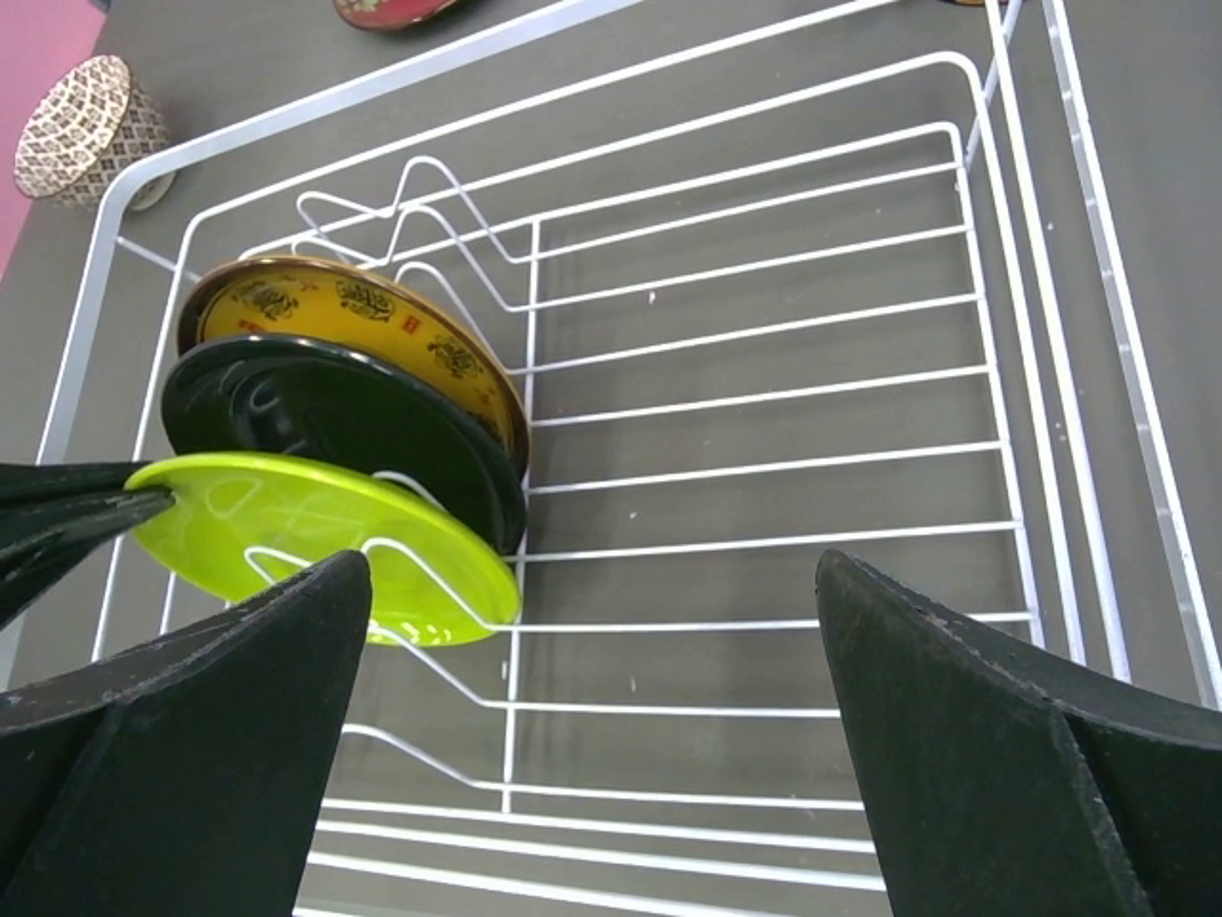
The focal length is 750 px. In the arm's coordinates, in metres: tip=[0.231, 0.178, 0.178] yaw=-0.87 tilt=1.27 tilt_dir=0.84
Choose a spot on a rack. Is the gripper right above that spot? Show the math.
Rack: at (503, 276)
Where the gripper would land: (767, 657)
Offset right in the image ≈ -0.123 m
Offset up in the image ≈ 0.199 m
Image right, in the arm's axes = (cos(yaw), sin(yaw)) = (cos(-0.87), sin(-0.87)) = (0.645, -0.764)
Image up, in the arm's axes = (-sin(yaw), cos(yaw)) = (0.764, 0.645)
Move = offset right × image right + offset up × image up = -0.123 × (0.645, -0.764) + 0.199 × (0.764, 0.645) = (0.073, 0.222) m
Target = tip + move = (0.231, 0.178) + (0.073, 0.222) = (0.304, 0.400) m
Distance to move = √(0.073² + 0.222²) = 0.234 m
Lined up (within 0.02 m)? 0.234 ≥ 0.02, so no
